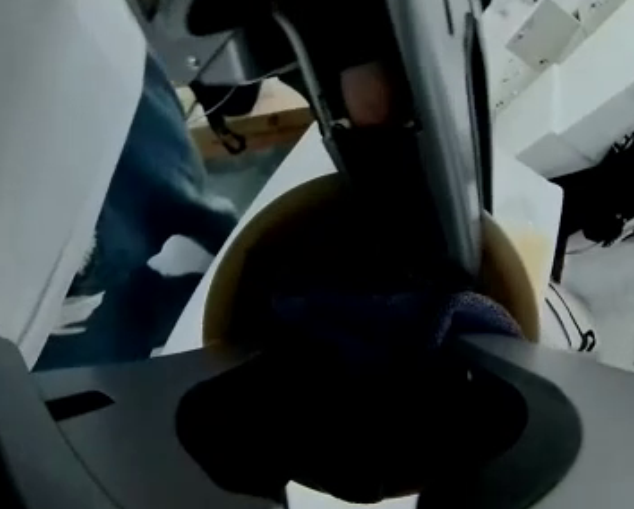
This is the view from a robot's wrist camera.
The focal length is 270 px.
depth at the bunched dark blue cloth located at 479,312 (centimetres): 6.7
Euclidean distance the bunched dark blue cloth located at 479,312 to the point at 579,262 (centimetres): 132.6
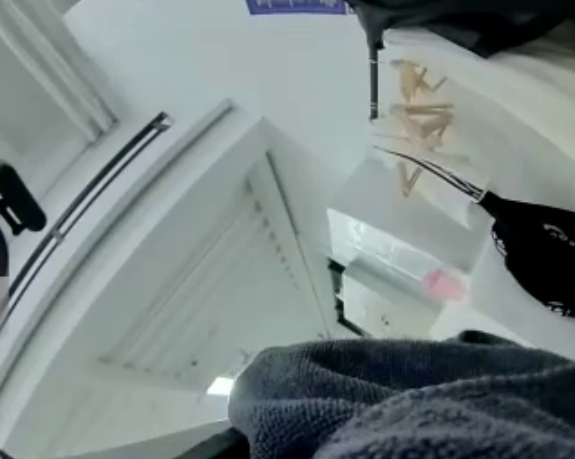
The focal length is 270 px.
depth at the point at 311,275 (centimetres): 323.7
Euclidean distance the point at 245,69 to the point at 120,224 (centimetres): 108.9
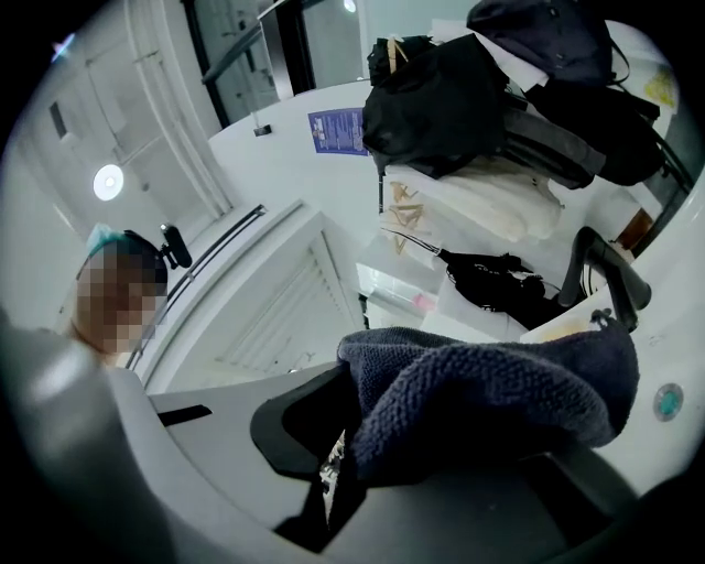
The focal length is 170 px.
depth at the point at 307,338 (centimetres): 291.9
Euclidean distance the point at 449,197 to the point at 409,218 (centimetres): 41.5
